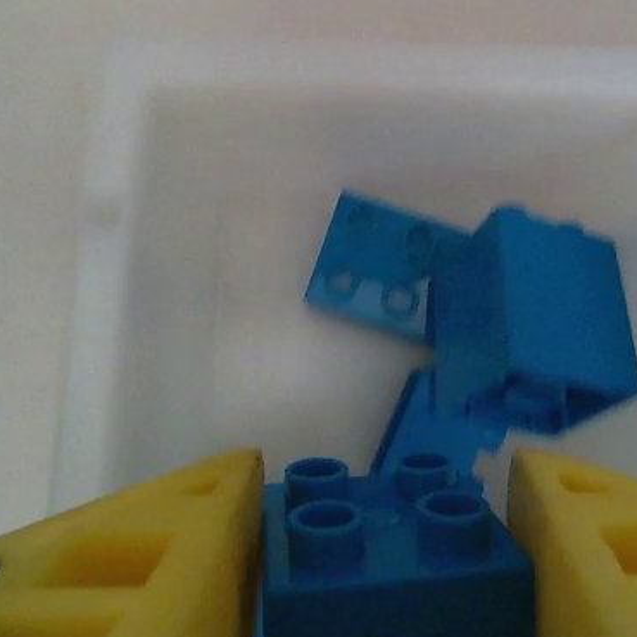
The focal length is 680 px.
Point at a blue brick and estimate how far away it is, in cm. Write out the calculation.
Location: (380, 563)
Edges: (266, 554), (522, 554)
Apparent size = 522 - 266 = 256 px
True size ≈ 2.9 cm
Depth = focal length · true size / apparent size = 680 · 2.9 / 256 = 7.7 cm
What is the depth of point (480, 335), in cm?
14.3
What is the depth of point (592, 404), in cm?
13.7
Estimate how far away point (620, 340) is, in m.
0.137
